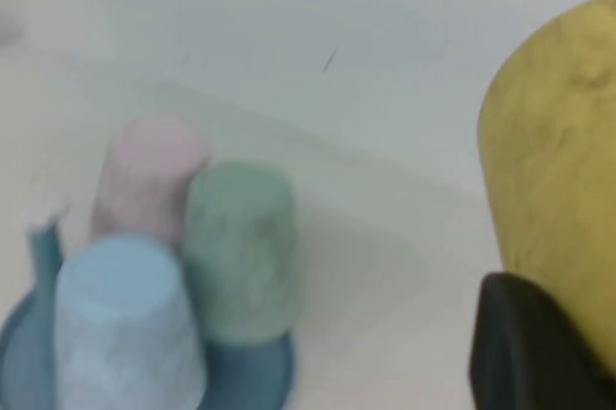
If I'm looking through this camera, how far away is the green cup? Reply in plain English.
In camera coordinates, the green cup has a depth of 399 mm.
Measure the width of the green cup from the image. Reply in plain English.
The physical width of the green cup comes out to 63 mm.
Need the green cup's length. Reply in plain English.
In the real world, the longest dimension of the green cup is about 108 mm.
